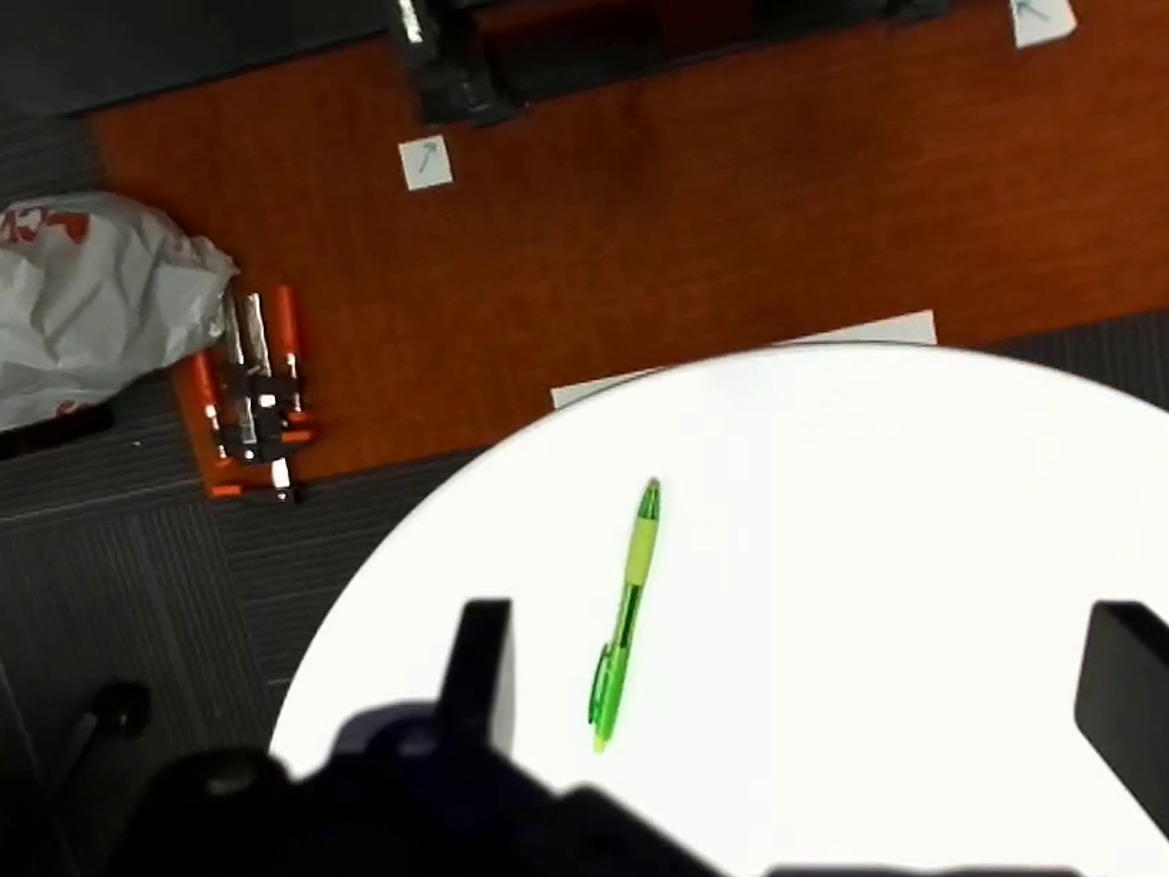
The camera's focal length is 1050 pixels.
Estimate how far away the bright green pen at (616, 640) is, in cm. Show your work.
Actual size: about 13.7 cm
Opposite edges: (594, 746), (652, 479)
Size in the image = sqrt((652 - 594)^2 + (746 - 479)^2) = 273 px
Depth = focal length * actual size / size in the image = 1050 * 13.7 / 273 = 52.7 cm
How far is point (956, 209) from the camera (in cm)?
115.8
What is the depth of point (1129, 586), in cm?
47.3
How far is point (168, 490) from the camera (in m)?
1.325
